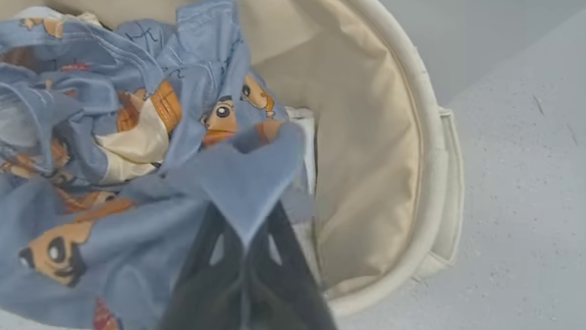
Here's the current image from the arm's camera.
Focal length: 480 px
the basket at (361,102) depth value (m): 0.374
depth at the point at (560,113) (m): 0.742
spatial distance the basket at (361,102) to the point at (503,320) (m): 0.346
